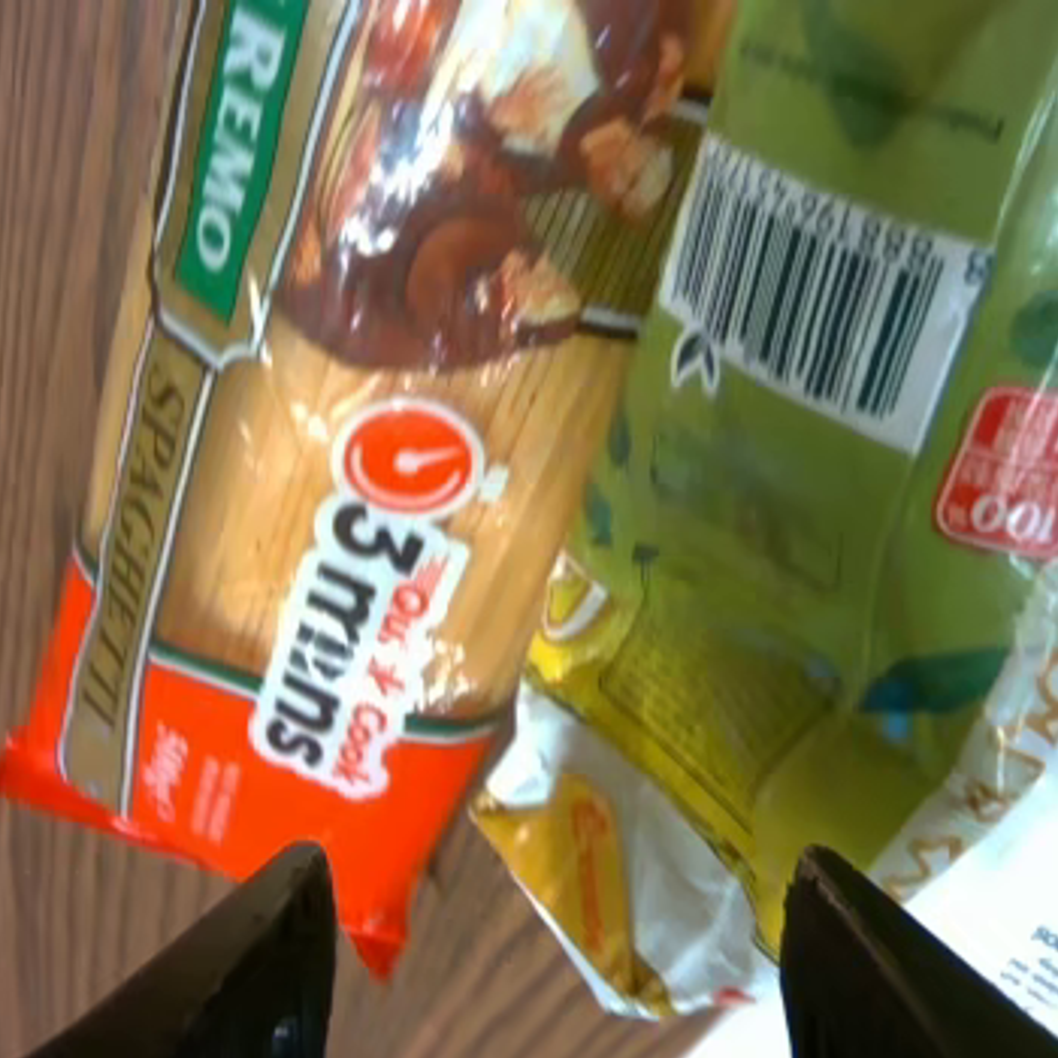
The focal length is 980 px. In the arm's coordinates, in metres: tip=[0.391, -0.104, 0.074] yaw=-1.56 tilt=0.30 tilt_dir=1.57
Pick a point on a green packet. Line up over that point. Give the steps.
Green packet: pixel (996, 213)
Going straight down, the gripper lands at: (644, 683)
Error right in the image ~ 0.032 m
Error up in the image ~ 0.062 m
Image right, in the arm's axes = (cos(yaw), sin(yaw)) = (cos(-1.56), sin(-1.56)) = (0.011, -1.000)
Image up, in the arm's axes = (-sin(yaw), cos(yaw)) = (1.000, 0.011)
Move = error right * image right + error up * image up = 0.032 * (0.011, -1.000) + 0.062 * (1.000, 0.011) = (0.062, -0.031) m
Goal = tip + move = (0.391, -0.104) + (0.062, -0.031) = (0.453, -0.135) m
Length of the move = sqrt(0.062**2 + (-0.031)**2) = 0.069 m
Already lined up (within 0.02 m)? 0.069 >= 0.02, so no
